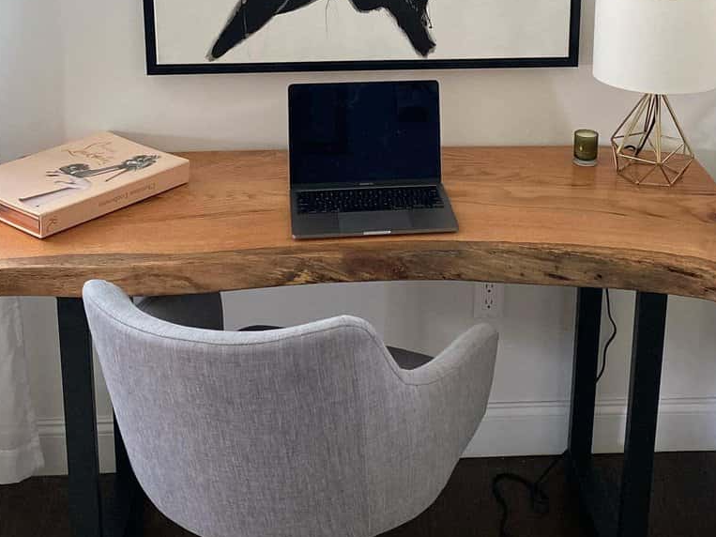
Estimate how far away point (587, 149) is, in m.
2.479
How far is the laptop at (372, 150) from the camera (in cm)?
232.6
